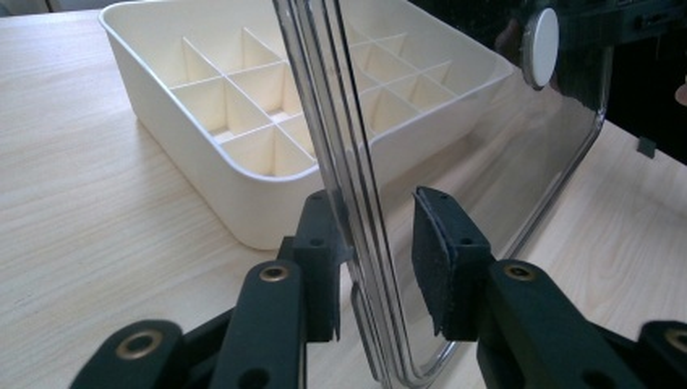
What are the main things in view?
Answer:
A cream divided box, a clear plastic lid-like piece and black gripper jaws
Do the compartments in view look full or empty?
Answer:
The compartments look empty.
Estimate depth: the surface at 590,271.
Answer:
It's roughly 28.7 cm from the lens.
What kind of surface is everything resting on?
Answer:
It is a pale surface with a wood-grain look.
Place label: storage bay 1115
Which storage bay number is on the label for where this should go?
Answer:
Bay 1115
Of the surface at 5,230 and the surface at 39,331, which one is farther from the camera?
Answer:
The surface at 5,230 lies farther out.
